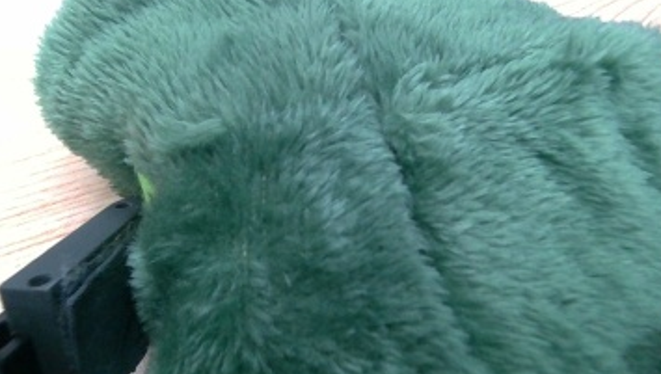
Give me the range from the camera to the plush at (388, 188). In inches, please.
Looks like 2.2in.
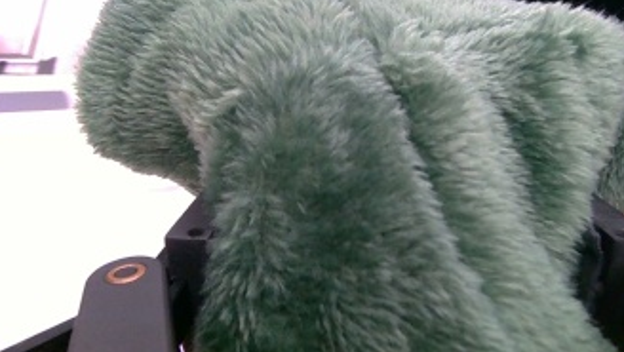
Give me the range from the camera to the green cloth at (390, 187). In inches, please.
Looks like 2.4in.
